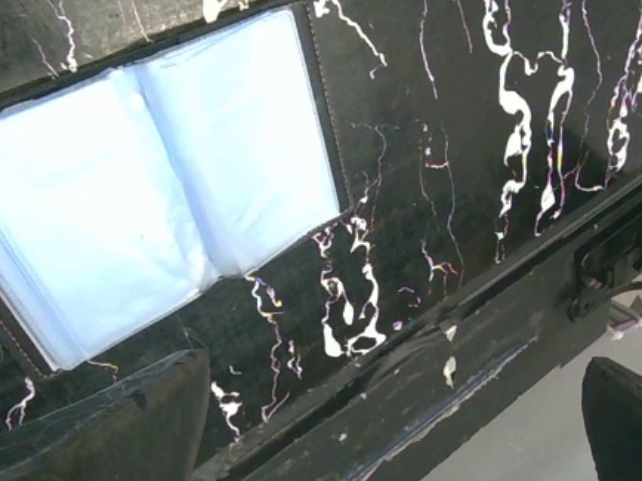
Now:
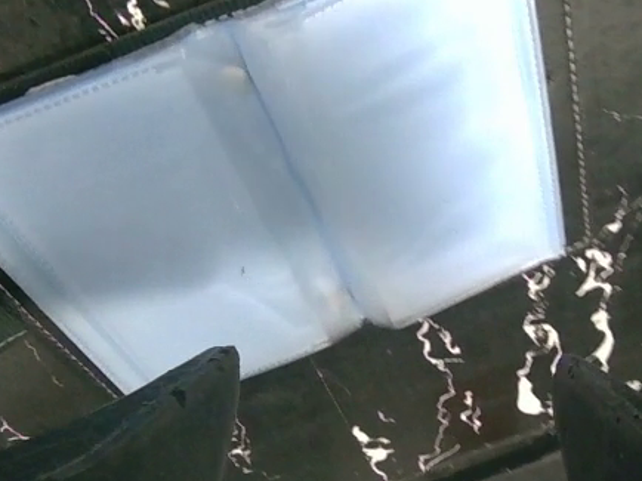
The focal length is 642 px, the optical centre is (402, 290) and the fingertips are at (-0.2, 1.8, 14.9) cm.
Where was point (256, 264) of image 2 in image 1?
[150, 231]
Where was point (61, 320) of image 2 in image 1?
[10, 291]
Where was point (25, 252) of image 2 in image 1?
out of view
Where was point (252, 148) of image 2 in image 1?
[149, 147]
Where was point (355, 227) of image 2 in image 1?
[213, 200]
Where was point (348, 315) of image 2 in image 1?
[209, 272]
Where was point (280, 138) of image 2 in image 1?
[167, 140]
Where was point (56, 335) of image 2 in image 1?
out of view
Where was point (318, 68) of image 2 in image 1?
[191, 94]
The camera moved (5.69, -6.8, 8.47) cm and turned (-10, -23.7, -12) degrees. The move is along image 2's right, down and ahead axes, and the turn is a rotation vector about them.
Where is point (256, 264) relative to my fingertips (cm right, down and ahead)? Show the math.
Match in image 1: (150, 231)
Lens distortion: small
Without the rotation = (150, 231) rotated by (10, 23.7, 12) degrees = (451, 99)
Disparity in x = 451 - 256 = 195 px
Pixels from centre = 451 - 402 = 49 px
Depth = (focal length * move right - pixels from centre * move ahead) / disparity = (642 * 5.69 - 49 * 8.47) / 195 = (3652.98 - 415.03) / 195 = 3237.95 / 195 = 16.6 cm
Right of the camera = (x - centre x) * depth / focal length = (256 - 402) * 16.6 / 642 = -3.8 cm
Down from the camera = (y - centre y) * depth / focal length = (264 - 290) * 16.6 / 642 = -0.7 cm
Offset = (right, down, depth) - fingertips = (-3.8, -0.7, 16.6) - (-0.2, 1.8, 14.9) = (-3.6, -2.5, 1.7) cm
Would the fingertips close on that exact spot? no
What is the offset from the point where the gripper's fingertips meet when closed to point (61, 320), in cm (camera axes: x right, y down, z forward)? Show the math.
Match in image 1: (10, 291)
Lens distortion: small
Without the rotation = (10, 291) rotated by (10, 23.7, 12) degrees = (327, 138)
Disparity in x = 327 - 61 = 266 px
Pixels from centre = 327 - 402 = -75 px
Depth = (focal length * move right - pixels from centre * move ahead) / disparity = (642 * 5.69 - (-75) * 8.47) / 266 = (3652.98 - (-635.25)) / 266 = 4288.23 / 266 = 16.1 cm
Right of the camera = (x - centre x) * depth / focal length = (61 - 402) * 16.1 / 642 = -8.6 cm
Down from the camera = (y - centre y) * depth / focal length = (320 - 290) * 16.1 / 642 = 0.8 cm
Offset = (right, down, depth) - fingertips = (-8.6, 0.8, 16.1) - (-0.2, 1.8, 14.9) = (-8.4, -1.0, 1.2) cm
Would the fingertips close on that exact spot? no
